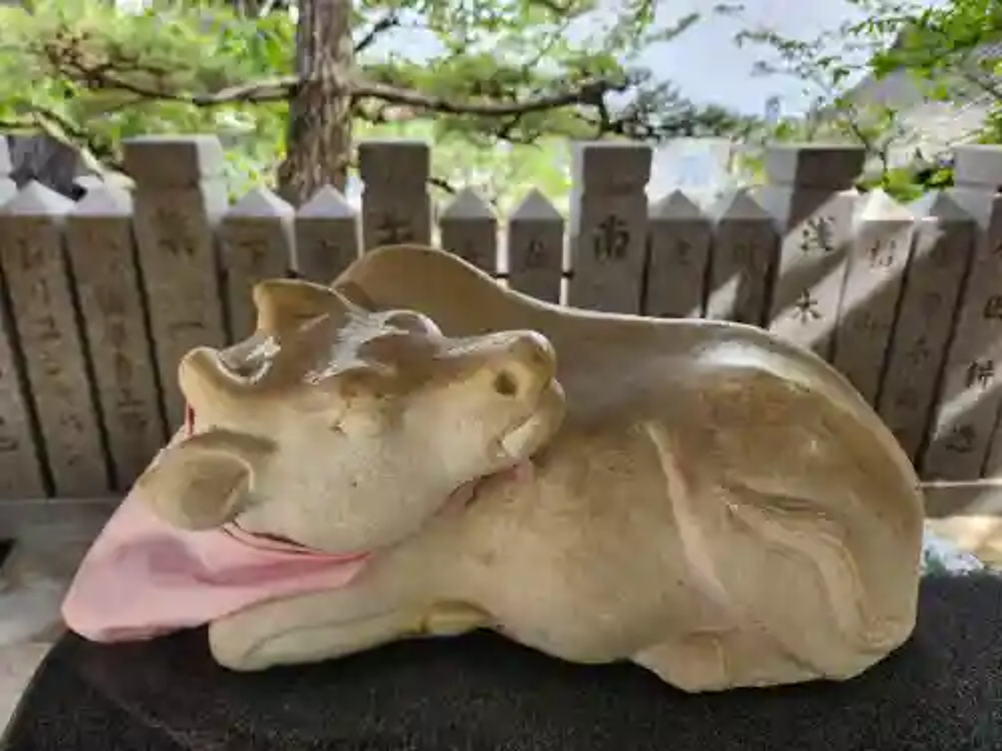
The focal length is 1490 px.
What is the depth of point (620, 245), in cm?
379.2
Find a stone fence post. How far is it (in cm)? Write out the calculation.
Location: (115, 327)
Opposite edges: (95, 187), (135, 479)
Span in the image = √((135 - 95)² + (479 - 187)²) = 295 px
True span ≈ 74.6 cm
Depth = focal length · true span / span in the image = 1490 · 74.6 / 295 = 376.8 cm
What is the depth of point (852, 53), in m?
5.338
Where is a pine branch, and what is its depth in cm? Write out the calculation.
Location: (287, 85)
Opposite edges: (59, 73), (624, 89)
Span in the image = √((624 - 59)² + (89 - 73)²) = 565 px
True span ≈ 168.8 cm
Depth = focal length · true span / span in the image = 1490 · 168.8 / 565 = 445.2 cm
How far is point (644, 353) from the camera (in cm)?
206.6
